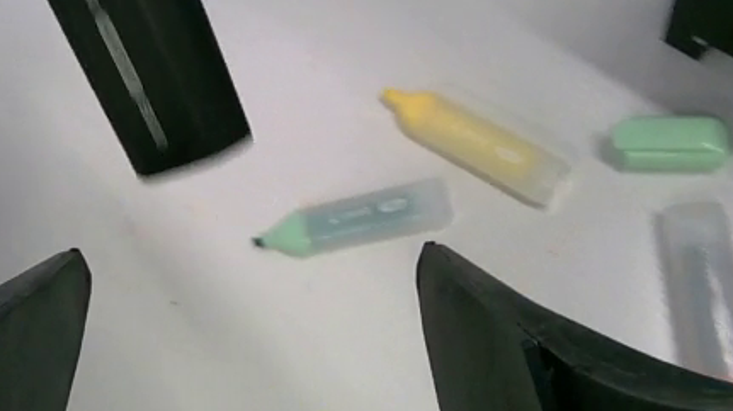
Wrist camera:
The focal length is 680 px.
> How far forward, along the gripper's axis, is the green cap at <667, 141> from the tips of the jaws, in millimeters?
113 mm along the approach axis.
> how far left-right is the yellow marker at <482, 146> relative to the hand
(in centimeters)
Should be 10.4 cm right.
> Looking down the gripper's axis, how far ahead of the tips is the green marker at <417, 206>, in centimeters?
About 11.5 cm, forward only.
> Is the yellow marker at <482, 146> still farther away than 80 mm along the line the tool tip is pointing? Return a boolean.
true
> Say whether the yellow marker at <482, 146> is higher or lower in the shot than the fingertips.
The yellow marker at <482, 146> is higher in the shot.
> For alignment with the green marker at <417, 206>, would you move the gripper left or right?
I'd say right.
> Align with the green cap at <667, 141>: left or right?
Looks like right.
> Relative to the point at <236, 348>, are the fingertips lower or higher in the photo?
The fingertips are higher in the photo.
